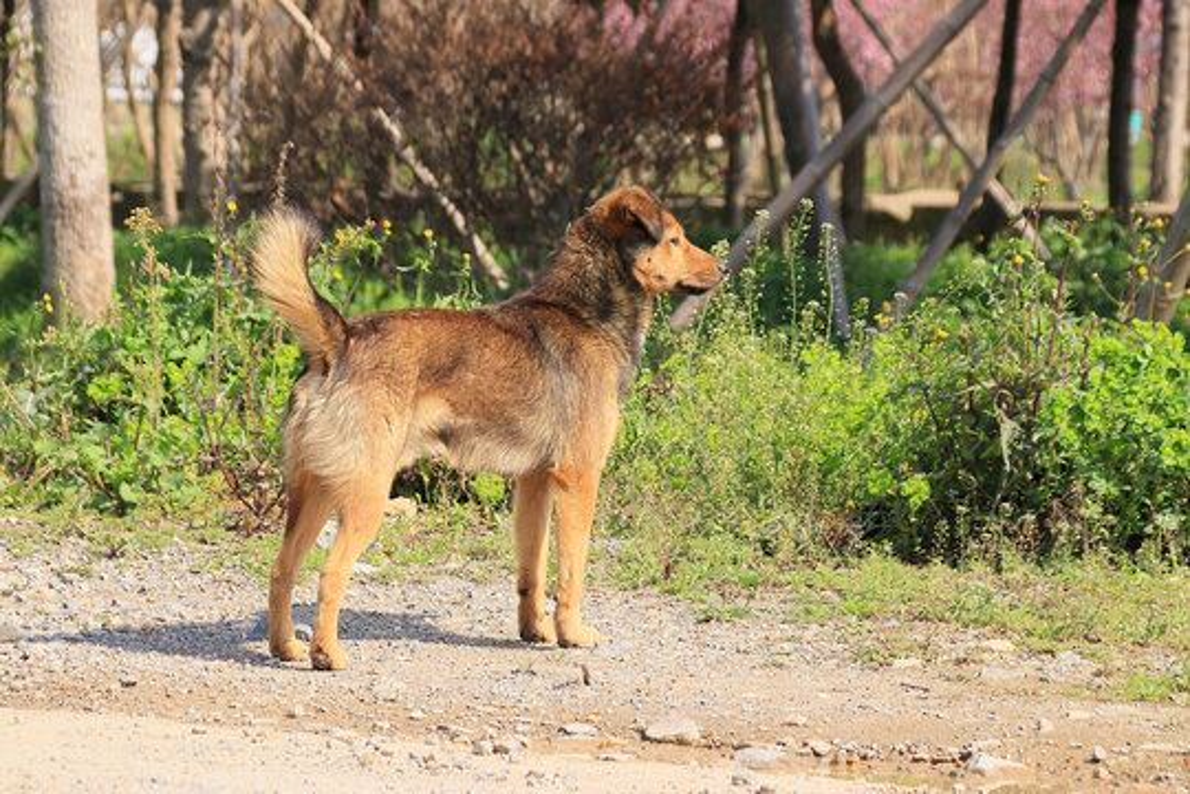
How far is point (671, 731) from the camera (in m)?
9.52
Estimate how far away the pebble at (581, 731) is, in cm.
963.7
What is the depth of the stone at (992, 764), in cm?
898.0
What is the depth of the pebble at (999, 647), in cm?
1162.5
